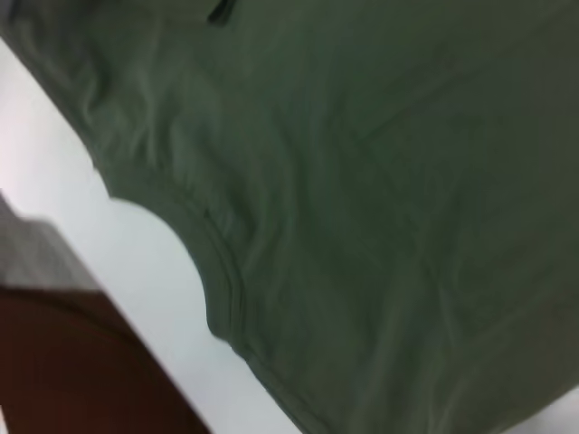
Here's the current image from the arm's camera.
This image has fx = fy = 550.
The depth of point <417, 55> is 11.1 in.
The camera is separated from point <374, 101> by 11.6 in.
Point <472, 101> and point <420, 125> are 1.1 in apart.
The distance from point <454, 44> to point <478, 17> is 0.6 in.
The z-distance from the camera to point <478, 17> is 10.5 in.
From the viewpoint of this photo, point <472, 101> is 10.6 in away.
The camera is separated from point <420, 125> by 11.1 in.
